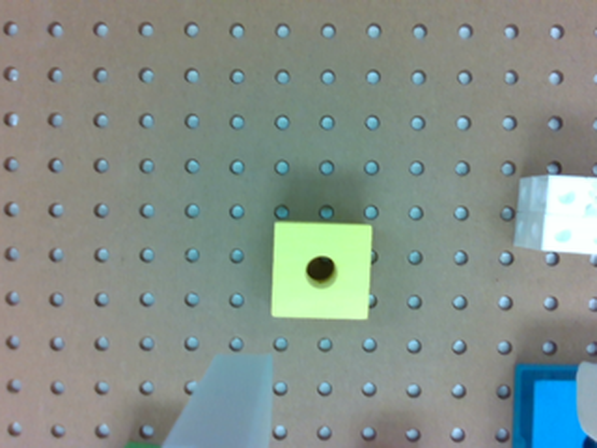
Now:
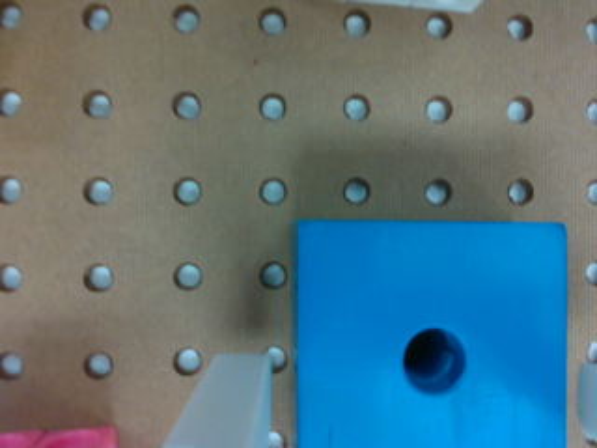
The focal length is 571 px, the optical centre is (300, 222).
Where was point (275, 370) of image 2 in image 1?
[503, 441]
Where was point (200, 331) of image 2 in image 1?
[465, 420]
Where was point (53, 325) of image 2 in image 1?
[391, 414]
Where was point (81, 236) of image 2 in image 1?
[405, 369]
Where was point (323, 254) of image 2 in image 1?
[547, 396]
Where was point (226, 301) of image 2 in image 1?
[479, 405]
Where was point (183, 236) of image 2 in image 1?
[457, 370]
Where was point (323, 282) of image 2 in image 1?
[547, 410]
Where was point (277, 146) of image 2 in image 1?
[507, 324]
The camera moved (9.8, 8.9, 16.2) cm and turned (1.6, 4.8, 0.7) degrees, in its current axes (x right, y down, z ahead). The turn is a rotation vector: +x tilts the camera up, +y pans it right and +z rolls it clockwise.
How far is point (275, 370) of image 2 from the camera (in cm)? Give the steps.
Match in image 1: (503, 441)
Lens distortion: small
With the camera's turn undone = (503, 441) rotated by (-1.6, -4.8, -0.7) degrees = (455, 451)
Disparity in x = 455 - 275 = 180 px
Pixels from centre = 455 - 300 = 155 px
Depth = (focal length · move right - pixels from centre · move ahead) / disparity = (571 · 9.8 - 155 · 16.2) / 180 = (5595.8 - 2511) / 180 = 3084.8 / 180 = 17.1 cm
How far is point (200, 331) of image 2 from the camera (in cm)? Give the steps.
Match in image 1: (465, 420)
Lens distortion: small
With the camera's turn undone = (465, 420) rotated by (-1.6, -4.8, -0.7) degrees = (418, 432)
Disparity in x = 418 - 200 = 218 px
Pixels from centre = 418 - 300 = 118 px
Depth = (focal length · move right - pixels from centre · move ahead) / disparity = (571 · 9.8 - 118 · 16.2) / 218 = (5595.8 - 1911.6) / 218 = 3684.2 / 218 = 16.9 cm
